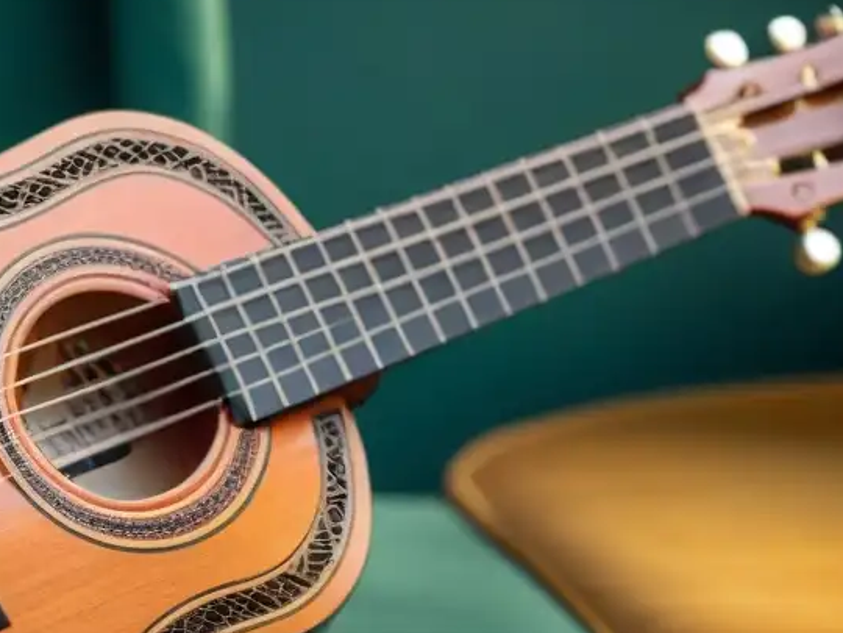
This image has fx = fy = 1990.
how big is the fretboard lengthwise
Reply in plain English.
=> The estimate for the length of the fretboard is 10.2 inches.
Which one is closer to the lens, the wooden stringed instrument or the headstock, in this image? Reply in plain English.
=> Weighing the wooden stringed instrument against the headstock for camera distance, the nearer is the wooden stringed instrument.
